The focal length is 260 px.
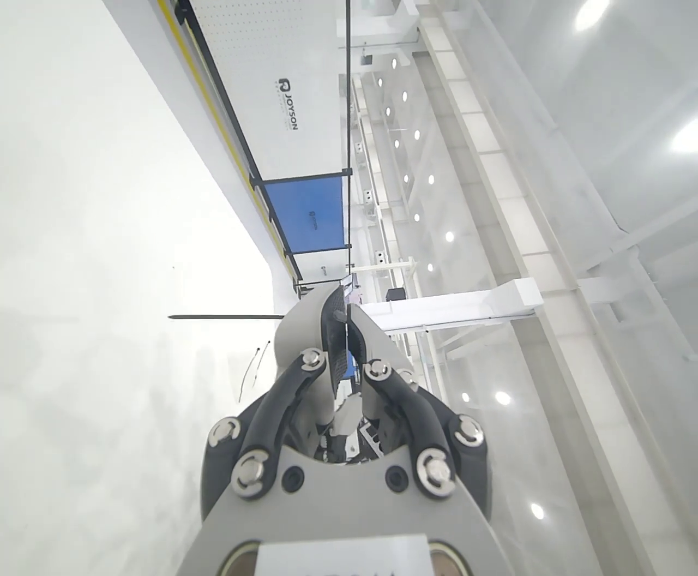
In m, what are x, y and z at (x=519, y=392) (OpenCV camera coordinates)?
(2.736, 1.371, 3.838)

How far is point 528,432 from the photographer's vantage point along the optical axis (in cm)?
368.2

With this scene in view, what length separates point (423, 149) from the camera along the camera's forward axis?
18.123 ft

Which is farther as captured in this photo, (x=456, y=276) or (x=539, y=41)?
(x=456, y=276)

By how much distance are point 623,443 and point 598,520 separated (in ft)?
3.848

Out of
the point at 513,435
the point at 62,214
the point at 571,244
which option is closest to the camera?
the point at 62,214

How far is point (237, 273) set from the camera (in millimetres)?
501

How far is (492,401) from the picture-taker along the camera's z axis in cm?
441.3

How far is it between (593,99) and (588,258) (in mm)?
1669

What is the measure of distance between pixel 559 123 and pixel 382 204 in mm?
3908

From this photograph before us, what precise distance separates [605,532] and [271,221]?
5283mm

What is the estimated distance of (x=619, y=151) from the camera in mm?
2292

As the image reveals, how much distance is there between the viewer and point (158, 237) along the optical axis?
28.4cm

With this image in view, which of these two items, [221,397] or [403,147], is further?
[403,147]

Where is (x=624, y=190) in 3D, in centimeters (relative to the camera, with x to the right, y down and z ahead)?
(269.7, -112.3, 229.1)

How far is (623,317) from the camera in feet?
7.924

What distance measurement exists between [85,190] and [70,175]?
1.4 centimetres

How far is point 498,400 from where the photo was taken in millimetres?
4266

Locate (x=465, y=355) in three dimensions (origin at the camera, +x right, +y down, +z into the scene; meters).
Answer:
(2.510, 1.051, 5.113)

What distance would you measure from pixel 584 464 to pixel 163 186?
177.29 inches

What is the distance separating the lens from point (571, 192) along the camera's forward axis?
2903mm

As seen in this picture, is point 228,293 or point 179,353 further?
point 228,293

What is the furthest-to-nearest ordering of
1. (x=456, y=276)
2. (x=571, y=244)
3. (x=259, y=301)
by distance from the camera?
(x=456, y=276) → (x=571, y=244) → (x=259, y=301)
